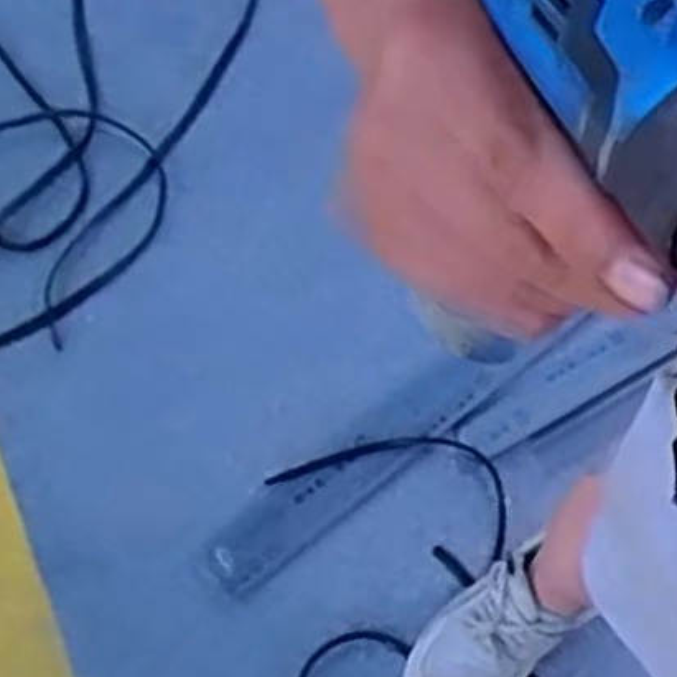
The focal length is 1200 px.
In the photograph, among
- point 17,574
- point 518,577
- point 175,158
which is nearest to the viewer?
point 518,577

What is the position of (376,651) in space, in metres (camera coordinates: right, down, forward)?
(0.041, 0.323, 1.264)

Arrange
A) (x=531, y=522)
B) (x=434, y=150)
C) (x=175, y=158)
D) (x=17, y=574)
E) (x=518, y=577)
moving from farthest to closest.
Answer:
(x=175, y=158) → (x=17, y=574) → (x=531, y=522) → (x=518, y=577) → (x=434, y=150)

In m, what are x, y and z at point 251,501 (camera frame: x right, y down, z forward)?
(-0.094, 0.177, 1.341)

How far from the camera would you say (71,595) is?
1.331m

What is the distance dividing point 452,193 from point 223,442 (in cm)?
110.1

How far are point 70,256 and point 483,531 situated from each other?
61.4 centimetres

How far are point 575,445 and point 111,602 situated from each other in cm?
53.2

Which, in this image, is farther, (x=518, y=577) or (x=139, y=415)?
(x=139, y=415)

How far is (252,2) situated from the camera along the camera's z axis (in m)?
1.815

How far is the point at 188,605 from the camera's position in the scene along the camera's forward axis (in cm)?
127.6

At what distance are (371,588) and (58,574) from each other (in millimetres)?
337

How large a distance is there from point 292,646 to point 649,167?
3.631ft

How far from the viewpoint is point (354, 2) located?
0.360 m

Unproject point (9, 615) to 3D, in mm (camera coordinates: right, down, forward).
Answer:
(-378, 319, 1454)

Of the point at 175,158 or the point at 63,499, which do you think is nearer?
the point at 63,499

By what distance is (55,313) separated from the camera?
148.9 cm

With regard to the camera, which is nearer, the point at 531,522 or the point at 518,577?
the point at 518,577

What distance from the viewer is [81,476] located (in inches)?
54.77

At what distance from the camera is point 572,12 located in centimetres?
24.1

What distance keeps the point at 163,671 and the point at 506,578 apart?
1.212ft

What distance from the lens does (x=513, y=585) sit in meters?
1.184

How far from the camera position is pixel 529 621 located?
1.176 meters
